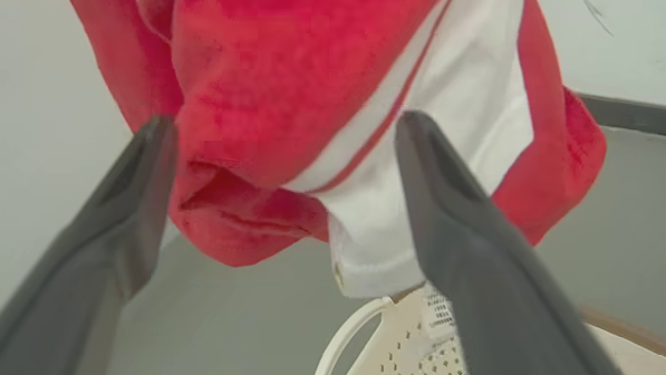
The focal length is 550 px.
Give me the range from the camera to the spot at pixel <55, 59>. Give it in centimetres. Answer: ~58.0 centimetres
Give me the range from the camera to the spot at pixel <602, 84>. Give it in centimetres. Answer: ~79.4 centimetres
Give me the range from the camera to the spot at pixel <581, 77>. Give it in centimetres. Answer: ~80.3 centimetres
